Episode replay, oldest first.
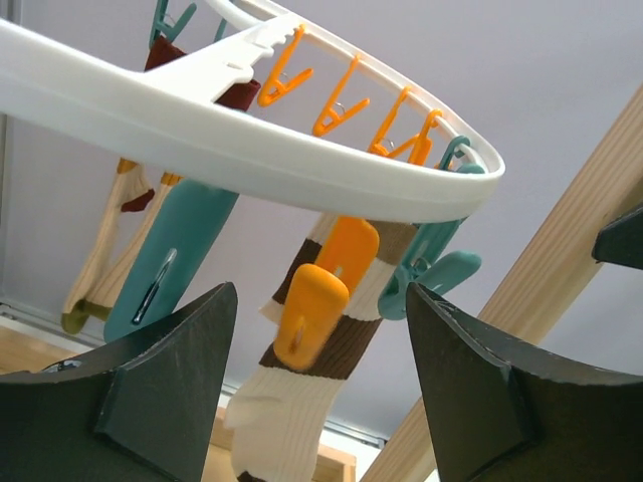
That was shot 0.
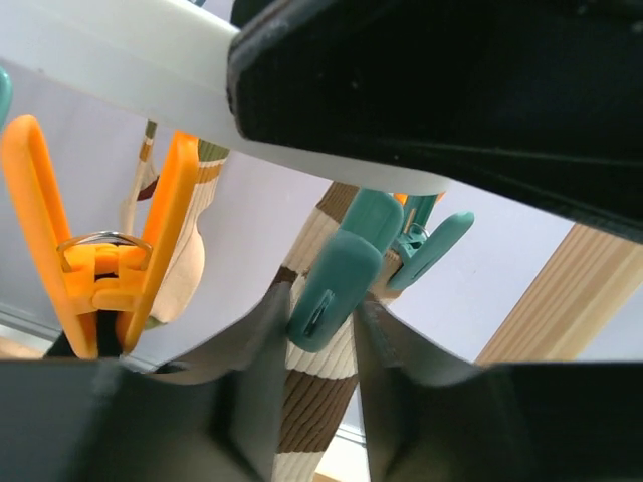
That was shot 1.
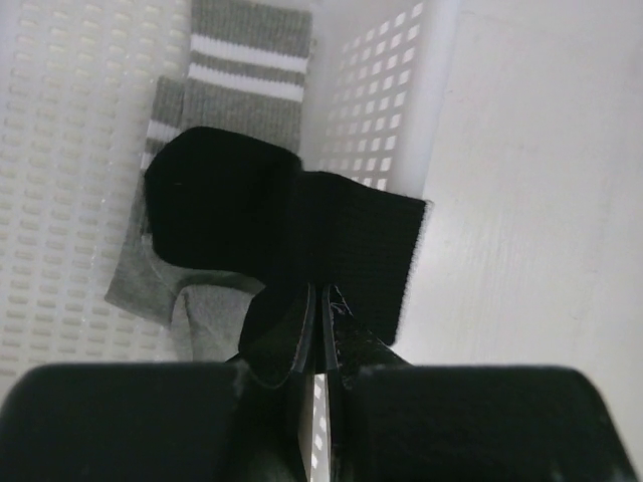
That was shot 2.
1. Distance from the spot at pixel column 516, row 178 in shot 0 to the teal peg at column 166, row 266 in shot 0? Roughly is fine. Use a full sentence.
The teal peg at column 166, row 266 in shot 0 and the spot at pixel column 516, row 178 in shot 0 sit about 19 inches from each other.
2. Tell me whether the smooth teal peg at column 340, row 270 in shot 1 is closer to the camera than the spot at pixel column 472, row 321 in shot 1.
Yes.
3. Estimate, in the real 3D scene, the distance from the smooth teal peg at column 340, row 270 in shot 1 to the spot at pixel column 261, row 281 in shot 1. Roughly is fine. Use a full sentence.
As the crow flies, the smooth teal peg at column 340, row 270 in shot 1 to the spot at pixel column 261, row 281 in shot 1 is 16 inches.
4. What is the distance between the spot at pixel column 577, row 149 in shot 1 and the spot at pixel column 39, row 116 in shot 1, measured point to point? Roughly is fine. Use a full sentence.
The spot at pixel column 577, row 149 in shot 1 and the spot at pixel column 39, row 116 in shot 1 are 22 inches apart.
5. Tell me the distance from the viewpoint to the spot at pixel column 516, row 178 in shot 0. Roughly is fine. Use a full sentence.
The depth at the spot at pixel column 516, row 178 in shot 0 is 19 inches.
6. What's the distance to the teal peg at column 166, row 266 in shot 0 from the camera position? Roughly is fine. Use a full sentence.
The range from the camera to the teal peg at column 166, row 266 in shot 0 is 4 inches.
